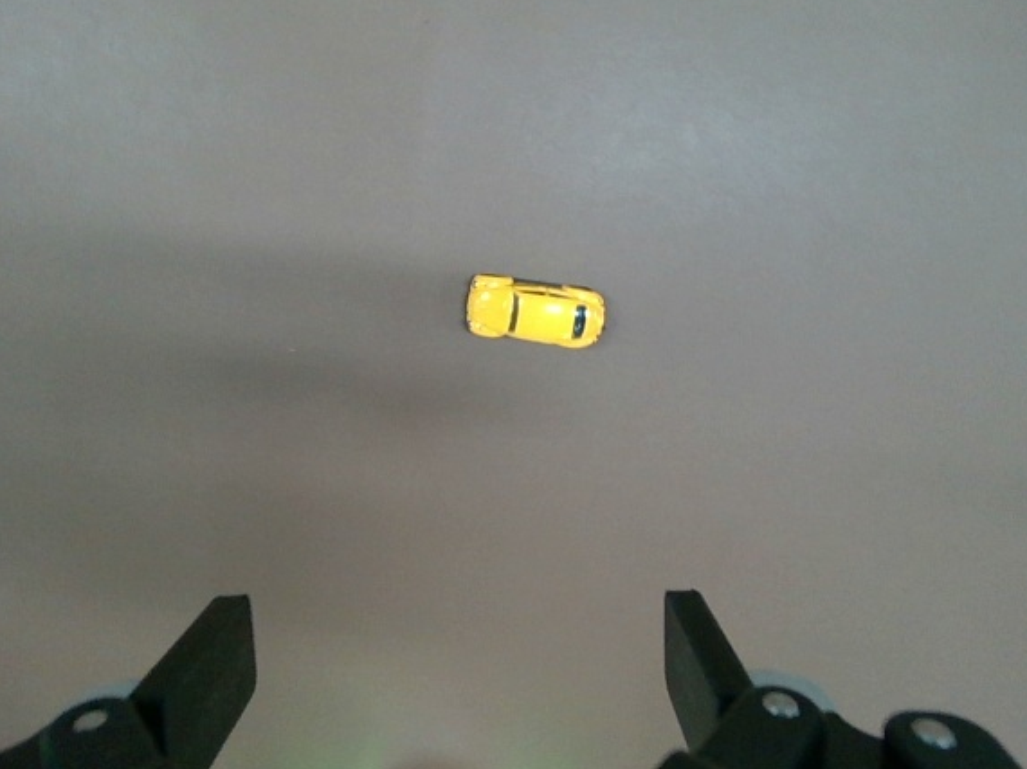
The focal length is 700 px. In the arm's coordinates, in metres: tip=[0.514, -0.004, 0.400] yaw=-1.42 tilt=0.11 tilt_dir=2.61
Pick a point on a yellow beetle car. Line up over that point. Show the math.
Yellow beetle car: at (532, 310)
Where the gripper would land: (522, 330)
Gap right in the picture ≈ 0.007 m
Gap up in the picture ≈ 0.015 m
Picture right, in the arm's axes = (cos(yaw), sin(yaw)) = (cos(-1.42), sin(-1.42)) = (0.150, -0.989)
Picture up, in the arm's axes = (-sin(yaw), cos(yaw)) = (0.989, 0.150)
Move = gap right · picture right + gap up · picture up = 0.007 · (0.150, -0.989) + 0.015 · (0.989, 0.150) = (0.016, -0.005) m
Goal = tip + move = (0.514, -0.004) + (0.016, -0.005) = (0.530, -0.009) m
Length of the move = √(0.016² + (-0.005)²) = 0.017 m
Lined up already (within 0.02 m)? 0.017 < 0.02, so yes
